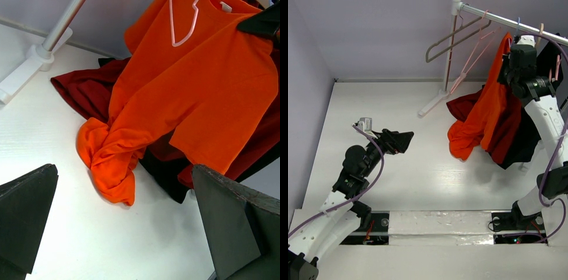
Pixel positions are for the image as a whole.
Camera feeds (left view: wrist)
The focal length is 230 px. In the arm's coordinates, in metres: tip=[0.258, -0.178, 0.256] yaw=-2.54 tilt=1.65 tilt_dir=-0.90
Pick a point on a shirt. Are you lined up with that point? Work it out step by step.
Shirt: pixel (118, 182)
Going straight down, the gripper lands at: (7, 263)
Gap right in the image ≈ 0.148 m
Gap up in the image ≈ 0.177 m
Image right, in the arm's axes = (cos(yaw), sin(yaw)) = (cos(-2.54), sin(-2.54)) = (-0.824, -0.566)
Image up, in the arm's axes = (-sin(yaw), cos(yaw)) = (0.566, -0.824)
Move = gap right × image right + gap up × image up = 0.148 × (-0.824, -0.566) + 0.177 × (0.566, -0.824) = (-0.022, -0.230) m
Goal = tip + move = (0.258, -0.178) + (-0.022, -0.230) = (0.236, -0.408) m
Distance to move = √((-0.022)² + (-0.230)²) = 0.231 m
Lined up (within 0.02 m)? 0.231 ≥ 0.02, so no
